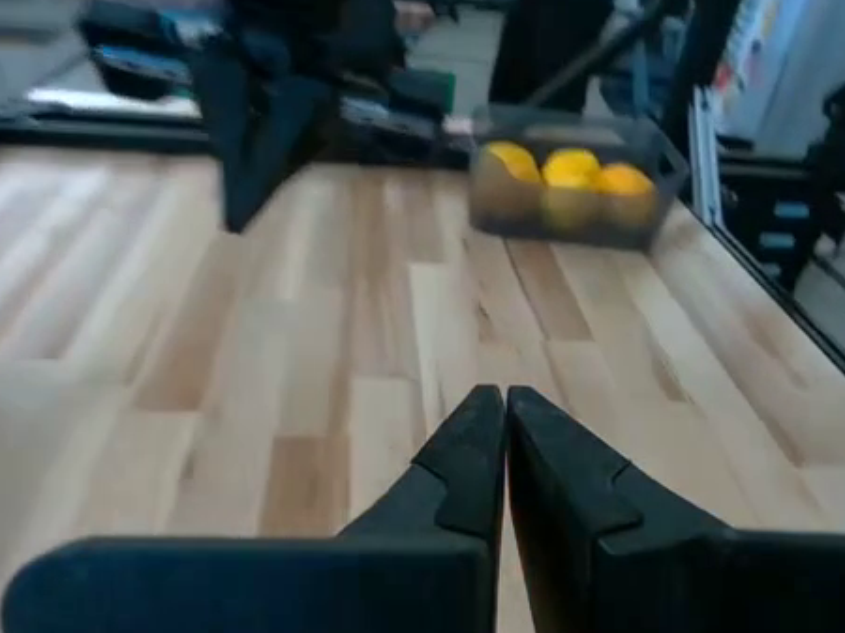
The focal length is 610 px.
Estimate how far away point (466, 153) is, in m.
0.686
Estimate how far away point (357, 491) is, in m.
0.319
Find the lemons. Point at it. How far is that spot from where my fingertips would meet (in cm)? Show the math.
Where the fingertips would meet: at (509, 417), depth ≈ 11.0 cm
Lemons: at (568, 168), depth ≈ 59.6 cm
Forward = object depth - fingertip depth = 59.6 - 11.0 = 48.6 cm
Right of the fingertips ≈ 10.3 cm
Down from the fingertips ≈ -15.9 cm
Straight-line distance = √(forward² + right² + down²) = √(48.6² + 10.3² + (-15.9)²) = 52.2 cm
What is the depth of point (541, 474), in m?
0.076
